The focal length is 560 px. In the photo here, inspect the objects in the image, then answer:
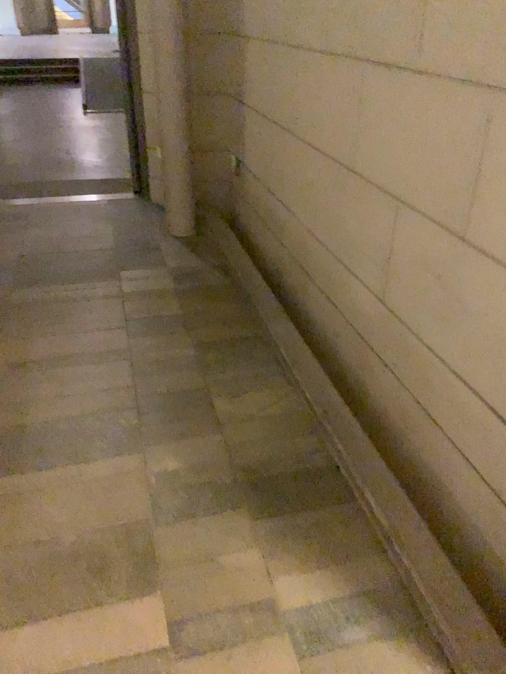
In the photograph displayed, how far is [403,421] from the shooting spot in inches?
82.8

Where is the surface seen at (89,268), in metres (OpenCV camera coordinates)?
(-1.00, -0.38, 3.45)

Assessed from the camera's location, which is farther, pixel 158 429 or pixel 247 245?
pixel 247 245

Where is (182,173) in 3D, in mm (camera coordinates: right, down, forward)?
(-477, -1061, 3811)

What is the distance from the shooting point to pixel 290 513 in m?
1.82

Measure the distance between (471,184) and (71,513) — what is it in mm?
1559

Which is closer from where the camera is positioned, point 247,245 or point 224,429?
point 224,429

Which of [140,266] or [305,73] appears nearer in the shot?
[305,73]

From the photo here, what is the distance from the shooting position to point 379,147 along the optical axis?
200cm

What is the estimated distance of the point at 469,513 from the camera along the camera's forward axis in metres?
1.73

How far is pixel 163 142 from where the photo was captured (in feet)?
13.3

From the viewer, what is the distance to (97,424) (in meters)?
2.18

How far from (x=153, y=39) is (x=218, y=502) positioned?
339cm

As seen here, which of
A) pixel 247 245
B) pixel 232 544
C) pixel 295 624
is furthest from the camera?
pixel 247 245

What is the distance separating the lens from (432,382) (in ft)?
6.08

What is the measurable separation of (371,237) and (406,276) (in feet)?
0.95

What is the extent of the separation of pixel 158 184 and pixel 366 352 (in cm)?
269

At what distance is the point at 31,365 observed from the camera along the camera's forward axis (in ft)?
8.25

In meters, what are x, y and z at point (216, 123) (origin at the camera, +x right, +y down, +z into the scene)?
(-0.27, -1.56, 4.23)

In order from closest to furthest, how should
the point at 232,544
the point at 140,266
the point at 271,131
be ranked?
the point at 232,544
the point at 271,131
the point at 140,266

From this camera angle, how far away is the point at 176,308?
3023 millimetres

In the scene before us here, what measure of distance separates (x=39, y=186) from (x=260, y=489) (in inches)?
154

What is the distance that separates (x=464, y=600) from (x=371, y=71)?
67.8 inches
